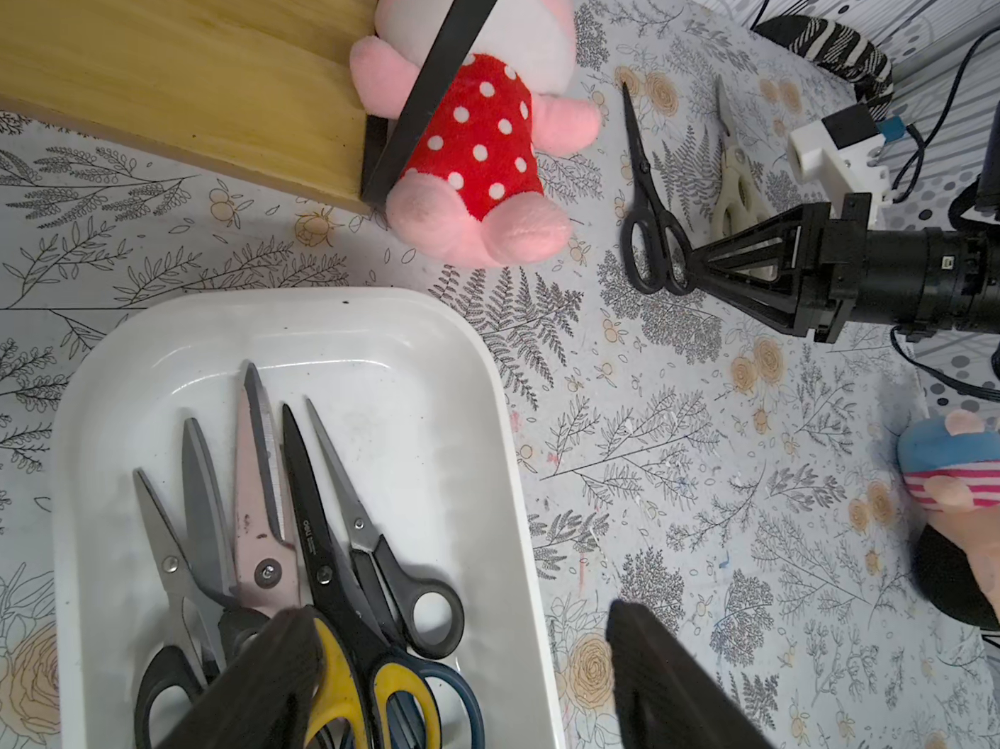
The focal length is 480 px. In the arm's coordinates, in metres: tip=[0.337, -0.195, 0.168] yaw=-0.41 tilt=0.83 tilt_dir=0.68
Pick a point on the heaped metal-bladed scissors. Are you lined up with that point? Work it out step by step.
Heaped metal-bladed scissors: pixel (281, 538)
Going straight down, the gripper lands at: (313, 543)
Gap right in the image ≈ -0.014 m
Gap up in the image ≈ 0.003 m
Image right, in the arm's axes = (cos(yaw), sin(yaw)) = (cos(-0.41), sin(-0.41)) = (0.917, -0.399)
Image up, in the arm's axes = (-sin(yaw), cos(yaw)) = (0.399, 0.917)
Move = gap right × image right + gap up × image up = -0.014 × (0.917, -0.399) + 0.003 × (0.399, 0.917) = (-0.012, 0.008) m
Target = tip + move = (0.337, -0.195) + (-0.012, 0.008) = (0.325, -0.187) m
Length of the move = √((-0.012)² + 0.008²) = 0.014 m
Lined up (within 0.02 m)? 0.014 < 0.02, so yes
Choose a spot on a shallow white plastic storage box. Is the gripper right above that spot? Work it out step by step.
Shallow white plastic storage box: pixel (500, 442)
Going straight down, the gripper lands at: (313, 543)
Gap right in the image ≈ 0.071 m
Gap up in the image ≈ 0.042 m
Image right, in the arm's axes = (cos(yaw), sin(yaw)) = (cos(-0.41), sin(-0.41)) = (0.917, -0.399)
Image up, in the arm's axes = (-sin(yaw), cos(yaw)) = (0.399, 0.917)
Move = gap right × image right + gap up × image up = 0.071 × (0.917, -0.399) + 0.042 × (0.399, 0.917) = (0.082, 0.010) m
Target = tip + move = (0.337, -0.195) + (0.082, 0.010) = (0.419, -0.185) m
Length of the move = √(0.082² + 0.010²) = 0.083 m
Lined up (within 0.02 m)? 0.083 ≥ 0.02, so no
